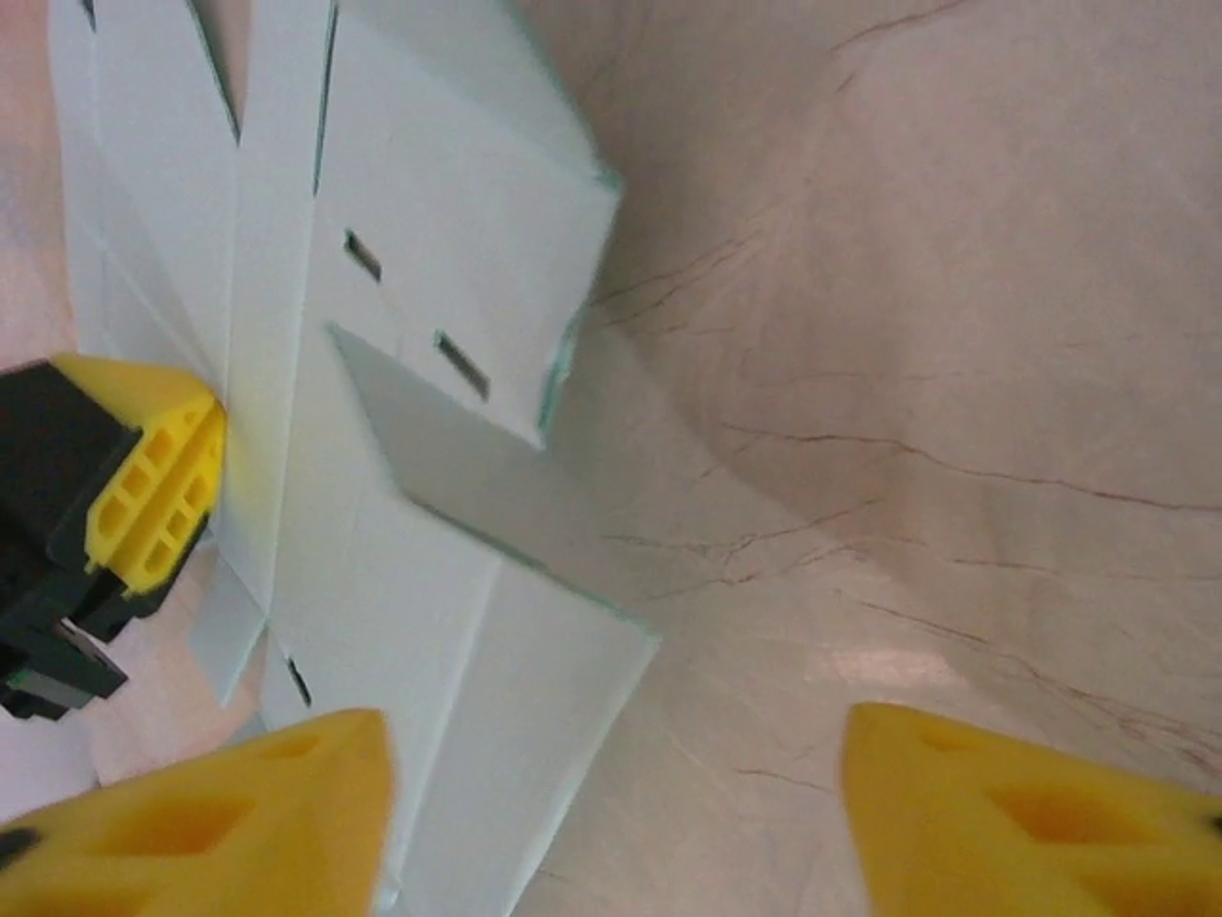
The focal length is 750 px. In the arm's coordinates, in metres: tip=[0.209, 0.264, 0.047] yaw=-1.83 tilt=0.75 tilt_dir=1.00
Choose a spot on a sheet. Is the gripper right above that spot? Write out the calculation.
Sheet: pixel (499, 669)
Going straight down, the gripper lands at: (768, 637)
Offset right in the image ≈ -0.067 m
Offset up in the image ≈ -0.030 m
Image right, in the arm's axes = (cos(yaw), sin(yaw)) = (cos(-1.83), sin(-1.83)) = (-0.256, -0.967)
Image up, in the arm's axes = (-sin(yaw), cos(yaw)) = (0.967, -0.256)
Move = offset right × image right + offset up × image up = -0.067 × (-0.256, -0.967) + (-0.030) × (0.967, -0.256) = (-0.012, 0.072) m
Goal = tip + move = (0.209, 0.264) + (-0.012, 0.072) = (0.197, 0.336) m
Length of the move = √((-0.012)² + 0.072²) = 0.073 m
Lined up (within 0.02 m)? 0.073 ≥ 0.02, so no
